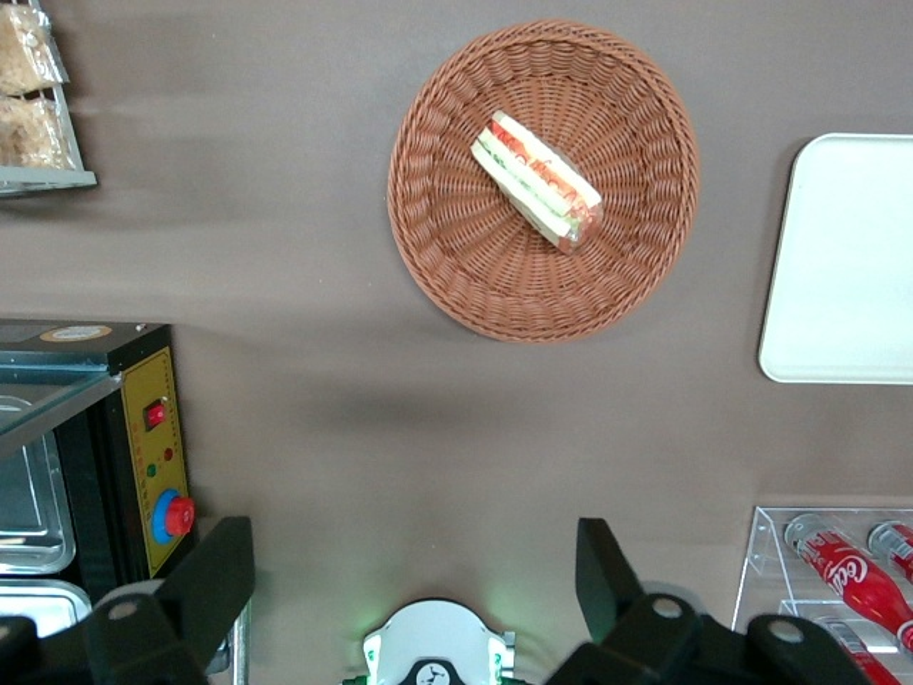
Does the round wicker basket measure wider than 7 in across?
yes

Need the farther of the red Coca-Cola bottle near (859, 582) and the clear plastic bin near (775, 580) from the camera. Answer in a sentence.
That would be the clear plastic bin.

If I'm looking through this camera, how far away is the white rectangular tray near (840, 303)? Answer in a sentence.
It's roughly 23.9 in from the lens.

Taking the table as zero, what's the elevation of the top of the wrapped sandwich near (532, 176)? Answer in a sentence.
Its top is 5.2 in up.

